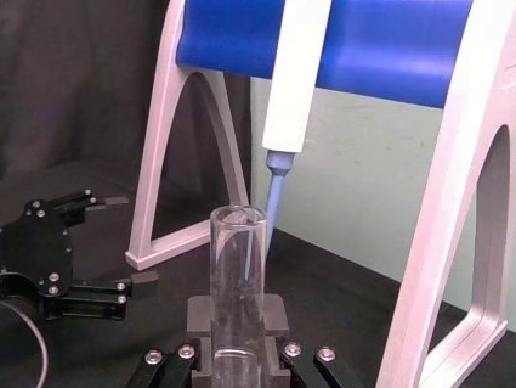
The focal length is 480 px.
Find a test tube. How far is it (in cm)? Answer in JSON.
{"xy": [238, 226], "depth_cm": 13.9}
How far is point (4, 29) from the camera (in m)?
0.662
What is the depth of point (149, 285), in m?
0.327
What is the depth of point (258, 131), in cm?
93.9
